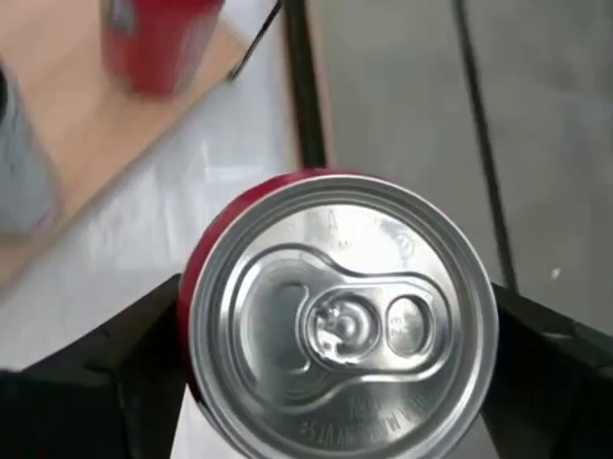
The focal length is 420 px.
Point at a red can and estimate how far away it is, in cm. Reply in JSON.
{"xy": [157, 31], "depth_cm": 21.6}
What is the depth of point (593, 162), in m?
1.891
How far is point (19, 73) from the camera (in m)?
0.262
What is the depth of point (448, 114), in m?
1.585
